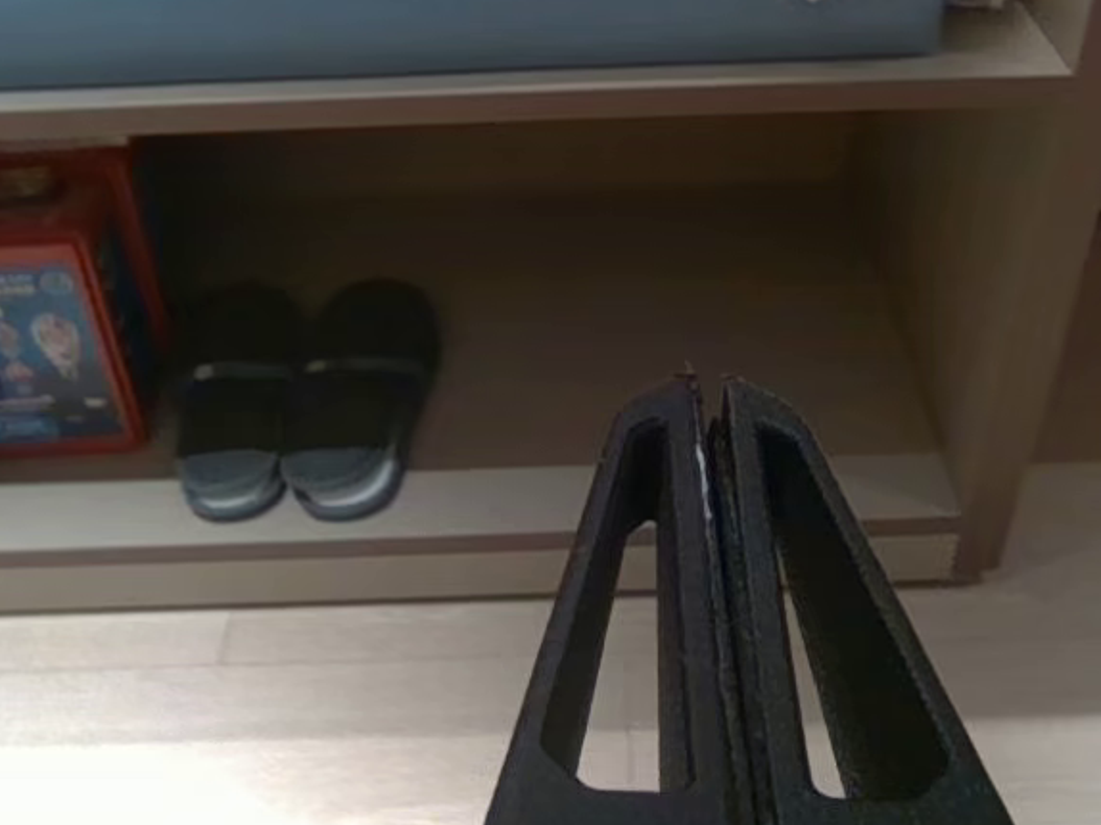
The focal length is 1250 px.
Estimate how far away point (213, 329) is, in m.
1.07
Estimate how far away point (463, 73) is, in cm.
72.7
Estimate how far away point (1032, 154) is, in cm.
77.4
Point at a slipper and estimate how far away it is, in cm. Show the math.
Location: (374, 330)
Edges: (298, 382), (418, 417)
Apparent span = √((418 - 298)² + (417 - 382)²) = 125 px
Actual span ≈ 10.2 cm
Distance from the camera = focal length × actual span / apparent span = 1250 × 10.2 / 125 = 102.0 cm
